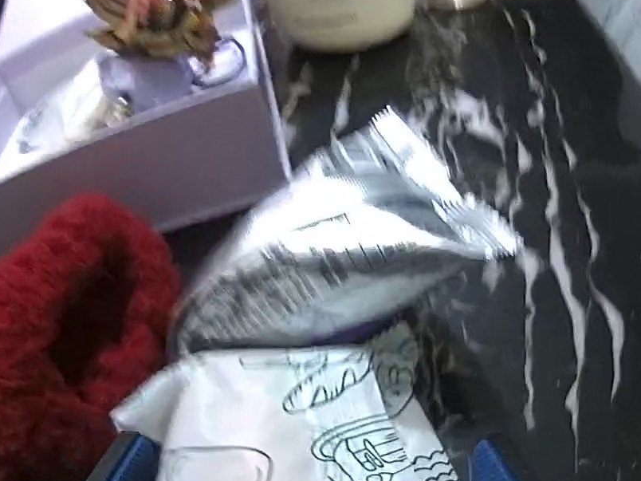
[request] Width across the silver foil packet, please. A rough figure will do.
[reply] approximately 4 centimetres
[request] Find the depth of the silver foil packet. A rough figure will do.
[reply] approximately 11 centimetres
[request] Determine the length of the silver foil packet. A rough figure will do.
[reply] approximately 8 centimetres
